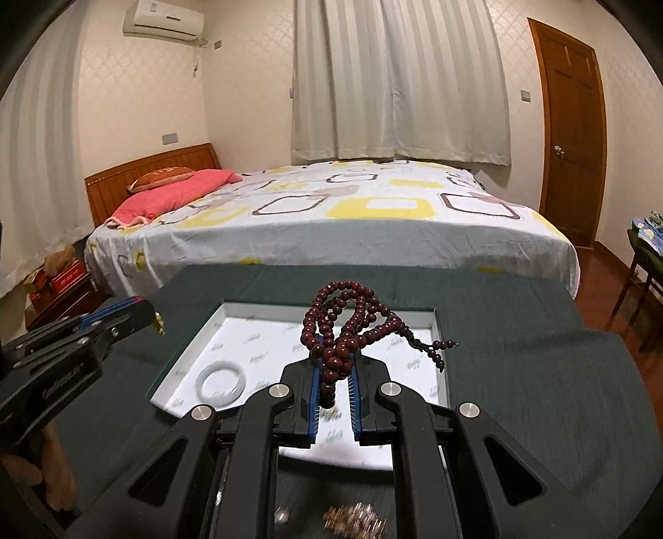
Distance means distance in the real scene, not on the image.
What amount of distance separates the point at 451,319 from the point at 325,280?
25.0 centimetres

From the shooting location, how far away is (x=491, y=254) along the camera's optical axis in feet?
1.528

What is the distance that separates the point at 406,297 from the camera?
1.385 ft

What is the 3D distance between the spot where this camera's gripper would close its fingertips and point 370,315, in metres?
0.025

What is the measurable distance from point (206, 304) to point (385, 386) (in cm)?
44.8

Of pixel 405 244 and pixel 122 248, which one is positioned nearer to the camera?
pixel 405 244

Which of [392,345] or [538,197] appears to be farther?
[538,197]

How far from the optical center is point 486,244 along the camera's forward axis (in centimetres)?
46.2

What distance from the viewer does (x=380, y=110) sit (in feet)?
4.801

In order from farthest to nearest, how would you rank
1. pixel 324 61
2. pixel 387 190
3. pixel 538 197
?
pixel 538 197 → pixel 324 61 → pixel 387 190

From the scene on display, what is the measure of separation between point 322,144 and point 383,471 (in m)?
1.950

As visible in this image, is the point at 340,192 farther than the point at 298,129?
No

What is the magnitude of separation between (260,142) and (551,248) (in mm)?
2118

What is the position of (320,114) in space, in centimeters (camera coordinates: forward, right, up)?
(159.6, -10.9, 120.9)

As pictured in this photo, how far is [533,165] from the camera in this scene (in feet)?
4.542

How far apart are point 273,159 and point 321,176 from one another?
93.2 centimetres

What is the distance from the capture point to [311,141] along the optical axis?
171.0cm

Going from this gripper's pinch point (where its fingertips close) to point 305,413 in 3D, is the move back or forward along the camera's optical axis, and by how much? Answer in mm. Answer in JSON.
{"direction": "back", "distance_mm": 59}

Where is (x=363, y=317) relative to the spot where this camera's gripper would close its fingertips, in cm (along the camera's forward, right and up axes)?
(0.4, 1.4, 1.6)

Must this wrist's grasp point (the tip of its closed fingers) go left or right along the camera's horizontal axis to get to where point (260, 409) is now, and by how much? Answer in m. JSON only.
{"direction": "left", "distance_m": 0.023}

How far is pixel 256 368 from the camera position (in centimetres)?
29.6

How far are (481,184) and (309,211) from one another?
58.65 inches

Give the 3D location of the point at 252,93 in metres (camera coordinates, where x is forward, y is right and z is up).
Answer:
(1.634, -0.698, 1.547)

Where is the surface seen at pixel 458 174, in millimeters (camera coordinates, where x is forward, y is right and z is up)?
(1248, 706, 591)

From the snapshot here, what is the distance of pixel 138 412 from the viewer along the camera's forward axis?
22.3 cm

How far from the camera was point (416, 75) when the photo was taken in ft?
4.143

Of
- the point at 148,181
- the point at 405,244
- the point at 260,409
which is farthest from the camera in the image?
the point at 148,181
